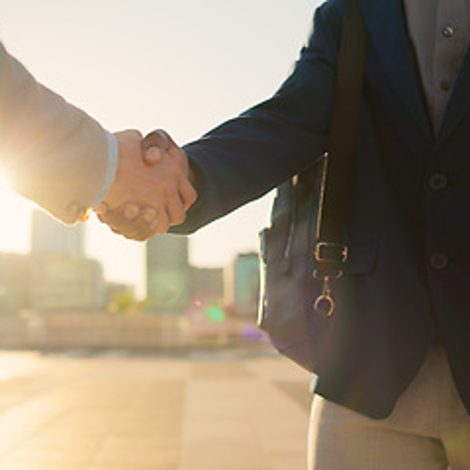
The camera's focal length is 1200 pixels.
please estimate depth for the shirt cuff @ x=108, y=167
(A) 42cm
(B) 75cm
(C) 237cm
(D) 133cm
(D)
